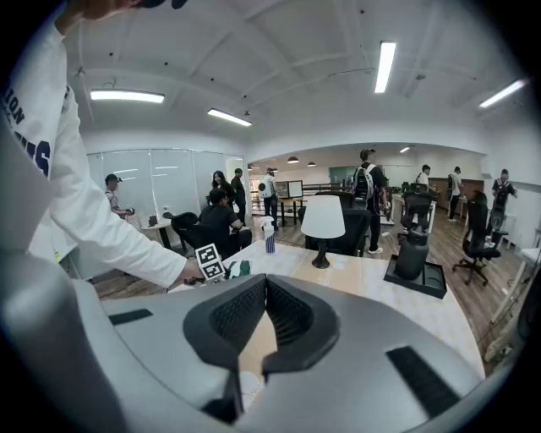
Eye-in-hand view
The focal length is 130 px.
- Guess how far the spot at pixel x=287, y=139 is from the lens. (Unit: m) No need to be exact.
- roughly 3.55m
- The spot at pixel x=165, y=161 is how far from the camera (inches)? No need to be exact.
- roughly 97in
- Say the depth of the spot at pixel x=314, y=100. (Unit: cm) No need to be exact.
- roughly 273cm
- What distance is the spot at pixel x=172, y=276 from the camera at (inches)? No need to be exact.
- roughly 11in
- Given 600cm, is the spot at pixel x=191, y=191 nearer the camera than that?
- yes
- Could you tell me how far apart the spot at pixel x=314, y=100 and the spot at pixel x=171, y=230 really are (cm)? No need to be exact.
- roughly 500cm
